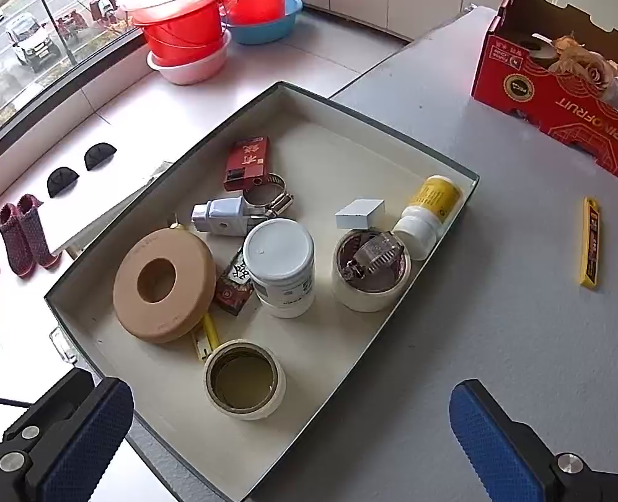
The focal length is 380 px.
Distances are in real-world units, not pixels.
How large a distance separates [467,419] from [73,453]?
0.10 meters

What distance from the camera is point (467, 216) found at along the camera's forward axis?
0.30 meters

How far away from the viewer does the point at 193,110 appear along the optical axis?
3.958 ft

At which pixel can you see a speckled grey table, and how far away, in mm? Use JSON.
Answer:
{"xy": [503, 374], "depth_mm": 235}

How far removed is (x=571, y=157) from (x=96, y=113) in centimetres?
152.6

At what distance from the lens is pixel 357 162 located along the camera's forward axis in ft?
1.07

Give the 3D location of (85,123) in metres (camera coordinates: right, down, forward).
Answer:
(-0.863, -0.514, 1.251)

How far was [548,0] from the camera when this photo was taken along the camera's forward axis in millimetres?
387

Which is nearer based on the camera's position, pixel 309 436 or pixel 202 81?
pixel 309 436

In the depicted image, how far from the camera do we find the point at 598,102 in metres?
0.28

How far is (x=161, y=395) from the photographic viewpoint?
23.4cm

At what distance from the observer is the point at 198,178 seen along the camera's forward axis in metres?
0.32

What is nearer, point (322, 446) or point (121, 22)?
point (322, 446)

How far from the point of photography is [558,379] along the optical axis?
0.23m

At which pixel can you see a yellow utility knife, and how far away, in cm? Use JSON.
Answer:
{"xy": [591, 242], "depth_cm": 27.3}

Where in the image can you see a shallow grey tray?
[335,380]

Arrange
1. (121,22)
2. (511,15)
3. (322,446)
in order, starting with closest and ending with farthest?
(322,446)
(511,15)
(121,22)

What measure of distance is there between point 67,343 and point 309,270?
21.5cm

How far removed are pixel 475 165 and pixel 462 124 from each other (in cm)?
5.6

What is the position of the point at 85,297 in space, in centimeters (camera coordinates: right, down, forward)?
(-17.9, 3.6, 26.9)

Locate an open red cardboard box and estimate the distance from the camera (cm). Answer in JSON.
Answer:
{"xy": [589, 114], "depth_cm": 29.5}
